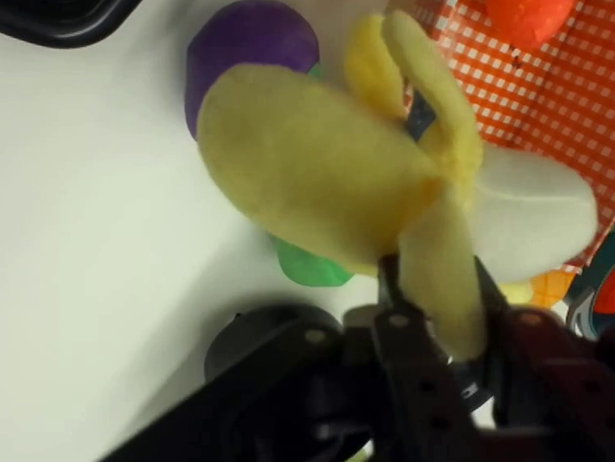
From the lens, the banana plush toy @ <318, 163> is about 6.2 inches away.
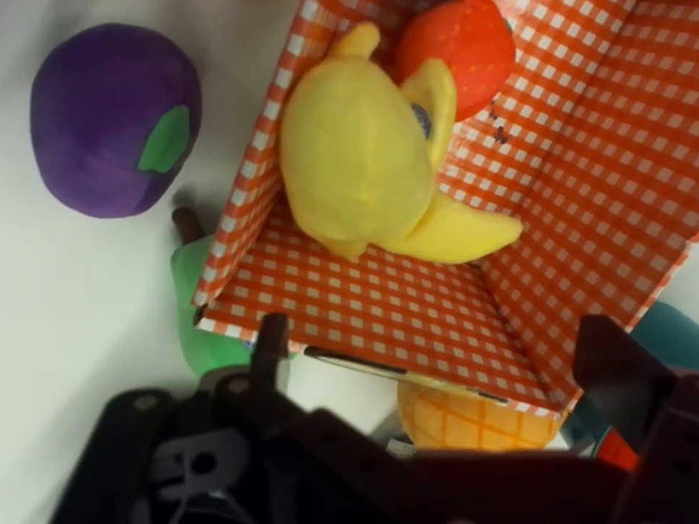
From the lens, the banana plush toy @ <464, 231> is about 8.8 inches away.
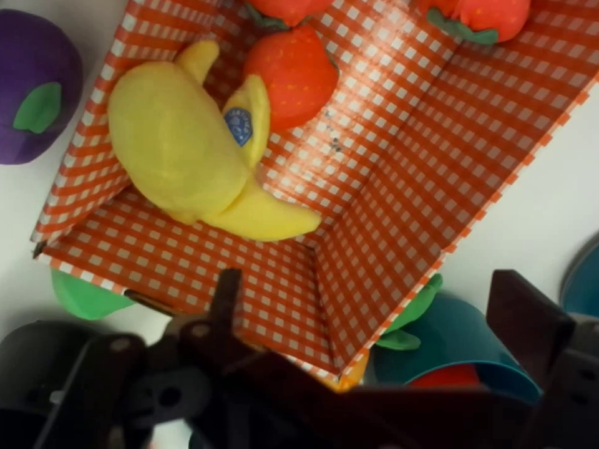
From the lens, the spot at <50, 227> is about 8.2 inches away.
